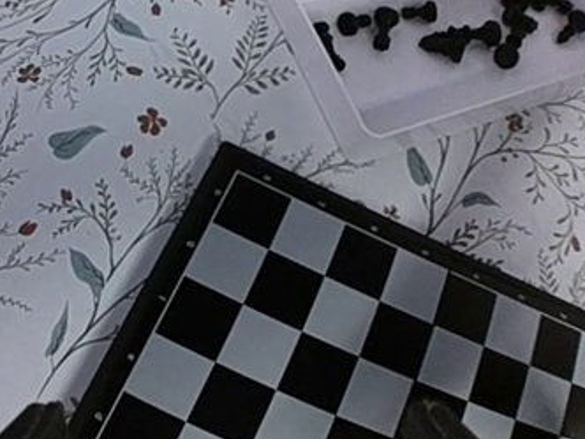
The spot at column 374, row 214 appears at a camera distance of 32.5cm.
The spot at column 496, row 119 appears at a camera distance of 37.9cm.
The spot at column 480, row 201 appears at a camera distance of 36.2cm.
The spot at column 446, row 164 appears at a camera distance of 36.7cm.
The spot at column 577, row 330 appears at a camera distance of 32.7cm.
The spot at column 483, row 52 appears at a camera distance of 40.7cm.
The real-world distance between the spot at column 496, row 119 and the spot at column 374, row 214 is approximately 12.2cm.
